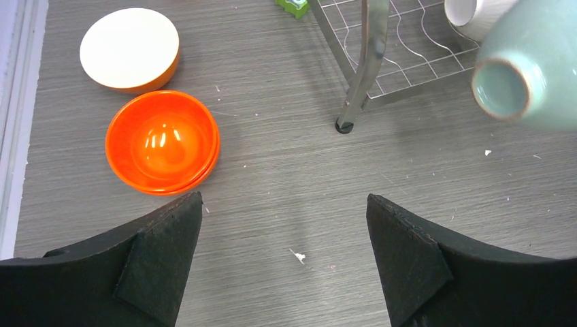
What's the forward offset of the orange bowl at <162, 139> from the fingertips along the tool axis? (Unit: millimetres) about 150 mm
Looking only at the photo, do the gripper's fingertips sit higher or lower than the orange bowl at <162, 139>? lower
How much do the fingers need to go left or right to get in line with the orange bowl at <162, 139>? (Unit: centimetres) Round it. 14 cm left
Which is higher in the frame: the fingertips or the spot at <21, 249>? the fingertips
